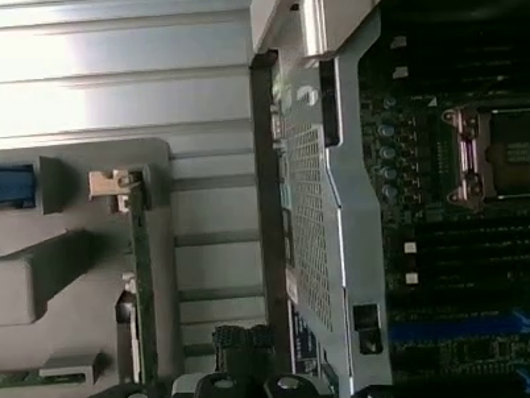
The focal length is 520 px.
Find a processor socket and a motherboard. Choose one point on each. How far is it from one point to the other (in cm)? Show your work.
Processor socket: pixel (518, 144), depth ≈ 35.4 cm
Motherboard: pixel (497, 124), depth ≈ 35.4 cm
Gap across the image ≈ 2.0 cm
Depth gap = 35.4 - 35.4 = 0.0 cm
Total distance = √(gap across the image² + depth gap²) = √(2.0² + 0.0²) = 2.0 cm
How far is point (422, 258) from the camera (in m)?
0.352
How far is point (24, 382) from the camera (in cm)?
34.5
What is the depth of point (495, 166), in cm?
35.3
